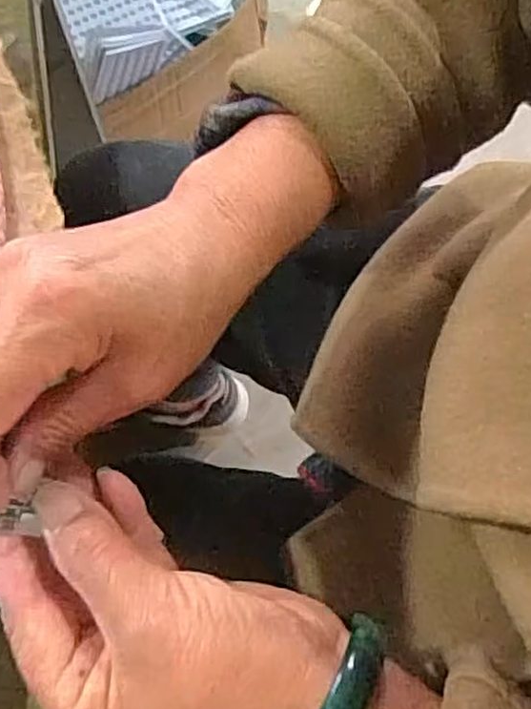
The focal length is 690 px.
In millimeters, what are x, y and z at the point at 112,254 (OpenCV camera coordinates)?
(-50, -34, 224)

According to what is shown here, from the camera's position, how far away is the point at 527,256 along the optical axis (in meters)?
0.209

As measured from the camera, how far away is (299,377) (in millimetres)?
465

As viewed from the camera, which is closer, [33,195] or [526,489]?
[526,489]

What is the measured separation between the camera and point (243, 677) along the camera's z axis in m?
0.214

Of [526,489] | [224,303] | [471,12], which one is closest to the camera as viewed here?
[526,489]

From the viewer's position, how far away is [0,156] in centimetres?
33.9

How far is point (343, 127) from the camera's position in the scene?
25.6cm

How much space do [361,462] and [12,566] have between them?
0.549 ft

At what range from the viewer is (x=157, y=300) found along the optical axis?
0.740ft

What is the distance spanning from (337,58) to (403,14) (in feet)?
0.111

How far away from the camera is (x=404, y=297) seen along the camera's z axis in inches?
14.73

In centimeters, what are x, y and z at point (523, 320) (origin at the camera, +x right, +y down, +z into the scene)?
(7.9, -1.2, 21.3)

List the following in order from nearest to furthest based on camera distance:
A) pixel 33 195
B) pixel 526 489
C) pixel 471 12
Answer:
pixel 526 489 → pixel 471 12 → pixel 33 195

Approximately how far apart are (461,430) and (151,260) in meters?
0.117

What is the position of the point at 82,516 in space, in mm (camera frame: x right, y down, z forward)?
(-63, 54, 240)

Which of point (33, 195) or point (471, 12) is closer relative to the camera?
point (471, 12)

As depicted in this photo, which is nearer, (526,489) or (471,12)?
(526,489)

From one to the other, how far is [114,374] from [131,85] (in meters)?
0.728

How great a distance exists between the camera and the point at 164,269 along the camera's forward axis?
0.230 m

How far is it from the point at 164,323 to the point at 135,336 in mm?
11

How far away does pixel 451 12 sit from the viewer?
27.1 cm

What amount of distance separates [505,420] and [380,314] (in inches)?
6.22
